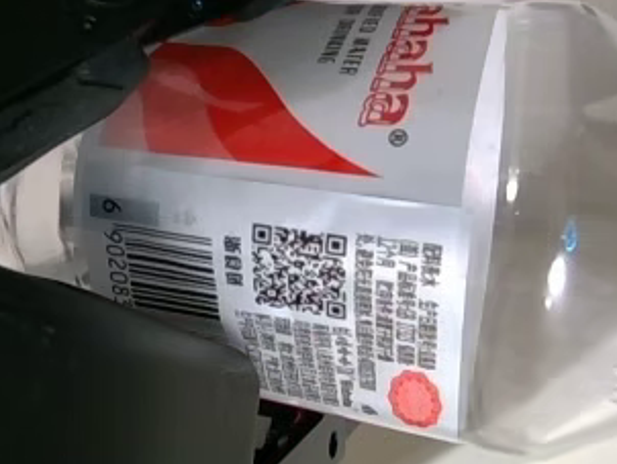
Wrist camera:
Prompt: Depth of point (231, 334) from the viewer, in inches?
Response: The camera is 4.1 in from point (231, 334).

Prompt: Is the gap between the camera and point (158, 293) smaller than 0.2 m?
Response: yes

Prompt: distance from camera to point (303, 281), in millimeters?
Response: Somewhere near 96 mm.

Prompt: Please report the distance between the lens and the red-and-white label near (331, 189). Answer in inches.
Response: Estimated at 3.6 in.

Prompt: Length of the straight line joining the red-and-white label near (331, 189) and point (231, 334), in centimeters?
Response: Around 2.5 cm.

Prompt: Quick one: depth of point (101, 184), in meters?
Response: The depth is 0.102 m.

